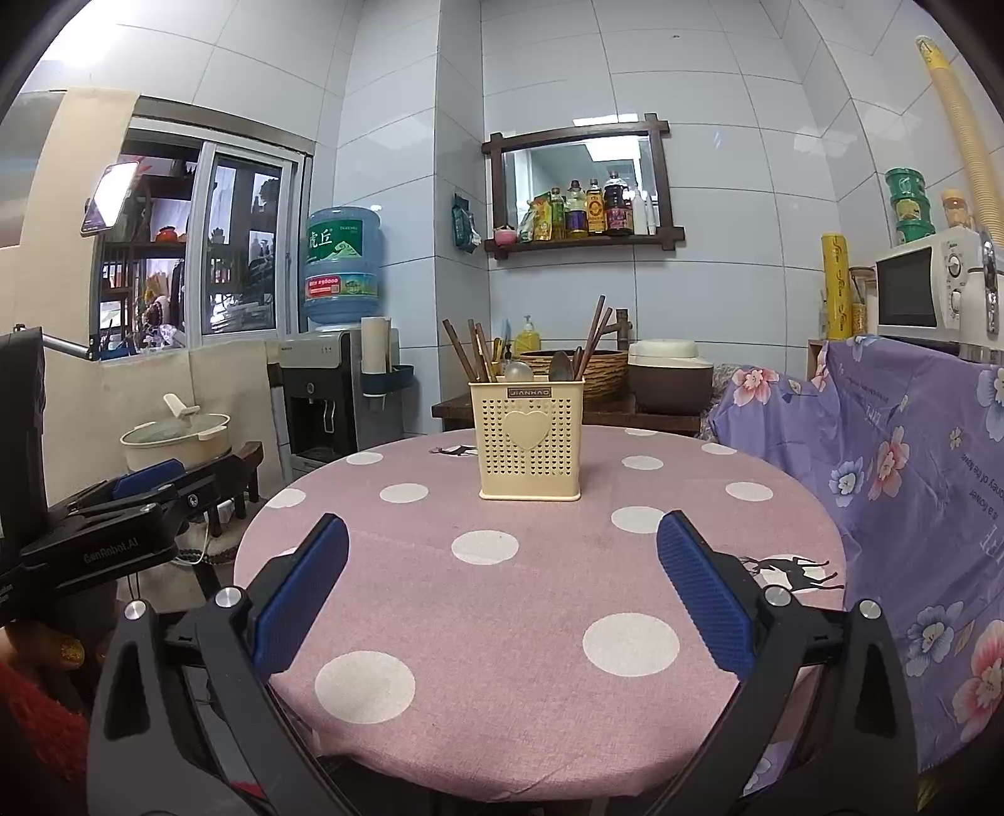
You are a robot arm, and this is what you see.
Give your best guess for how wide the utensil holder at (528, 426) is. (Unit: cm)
13.0 cm.

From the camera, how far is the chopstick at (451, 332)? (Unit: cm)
46.8 cm.

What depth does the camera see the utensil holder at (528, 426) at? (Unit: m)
0.472 m.

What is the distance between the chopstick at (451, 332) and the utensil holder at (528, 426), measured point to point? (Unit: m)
0.148 m.

